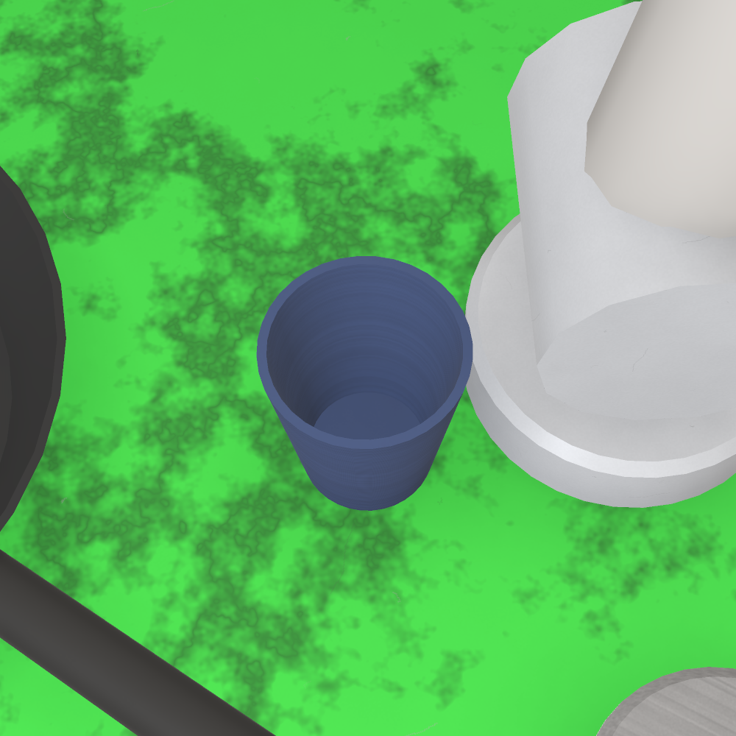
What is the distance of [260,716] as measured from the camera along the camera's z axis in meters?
0.479

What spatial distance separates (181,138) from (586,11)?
17.2cm

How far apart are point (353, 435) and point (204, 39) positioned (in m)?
0.187

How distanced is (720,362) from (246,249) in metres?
0.199

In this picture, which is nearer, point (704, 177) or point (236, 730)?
point (704, 177)

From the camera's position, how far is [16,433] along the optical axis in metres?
0.507

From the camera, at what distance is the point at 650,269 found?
0.393 metres

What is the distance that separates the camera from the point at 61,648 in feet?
1.433

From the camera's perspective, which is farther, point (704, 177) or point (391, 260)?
point (391, 260)

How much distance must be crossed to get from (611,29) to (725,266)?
0.084 metres

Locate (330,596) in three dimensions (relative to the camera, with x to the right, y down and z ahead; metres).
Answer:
(-0.012, 0.076, 0.496)

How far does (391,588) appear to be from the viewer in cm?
49.7

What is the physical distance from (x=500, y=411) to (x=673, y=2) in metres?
0.178

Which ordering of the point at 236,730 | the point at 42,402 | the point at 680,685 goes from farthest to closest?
the point at 42,402, the point at 680,685, the point at 236,730

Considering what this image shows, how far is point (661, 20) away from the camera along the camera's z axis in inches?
14.00

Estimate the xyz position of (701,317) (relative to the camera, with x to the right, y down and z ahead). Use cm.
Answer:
(9.0, -1.4, 40.3)

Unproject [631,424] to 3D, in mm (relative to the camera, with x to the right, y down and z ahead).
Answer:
(86, 18, 484)

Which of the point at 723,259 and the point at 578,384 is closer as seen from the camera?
the point at 723,259

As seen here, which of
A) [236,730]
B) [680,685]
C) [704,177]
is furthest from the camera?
[680,685]

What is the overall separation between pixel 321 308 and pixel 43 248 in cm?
10.2

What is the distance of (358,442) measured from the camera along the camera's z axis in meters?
0.437

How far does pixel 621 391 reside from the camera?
44.4 centimetres

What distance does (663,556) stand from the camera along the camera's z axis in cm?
50.1
